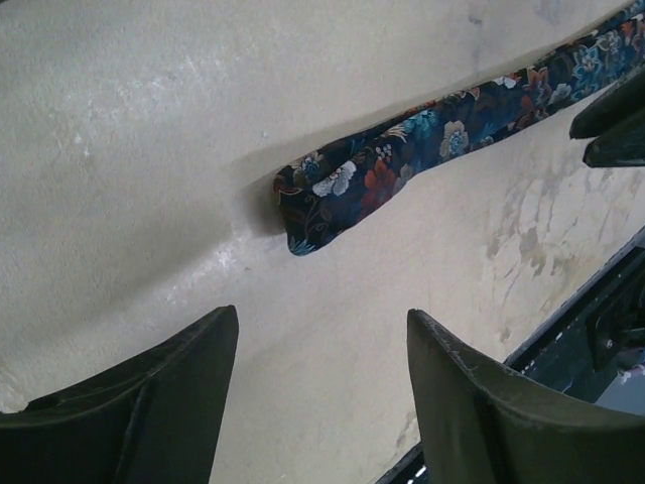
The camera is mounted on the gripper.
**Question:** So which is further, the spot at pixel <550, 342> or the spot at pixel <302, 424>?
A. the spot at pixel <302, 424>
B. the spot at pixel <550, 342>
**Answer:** B.

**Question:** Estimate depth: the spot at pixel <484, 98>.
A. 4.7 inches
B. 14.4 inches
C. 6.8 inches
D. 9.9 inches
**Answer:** D.

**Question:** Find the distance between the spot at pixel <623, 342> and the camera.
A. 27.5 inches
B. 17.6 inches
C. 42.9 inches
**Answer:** B.

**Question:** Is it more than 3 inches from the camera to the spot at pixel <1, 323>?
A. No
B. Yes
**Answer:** B.

